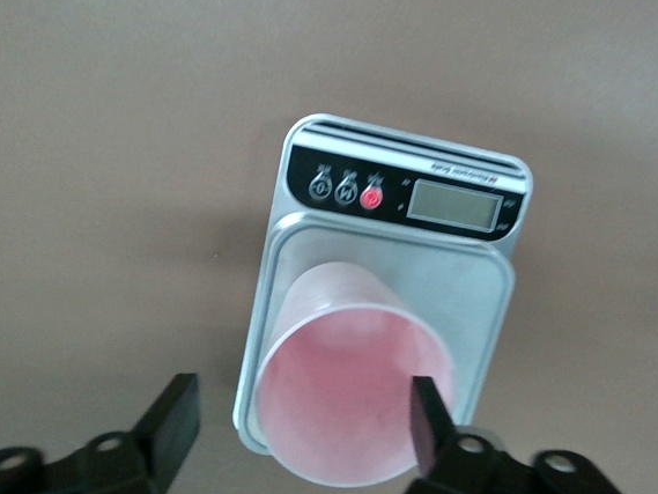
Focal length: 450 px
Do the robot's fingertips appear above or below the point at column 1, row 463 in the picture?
above

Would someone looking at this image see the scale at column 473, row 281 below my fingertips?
no

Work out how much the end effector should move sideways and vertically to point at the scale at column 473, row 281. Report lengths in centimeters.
right by 9.1, up by 2.0

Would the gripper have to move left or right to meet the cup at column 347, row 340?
right

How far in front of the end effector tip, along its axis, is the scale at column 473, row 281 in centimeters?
9.7

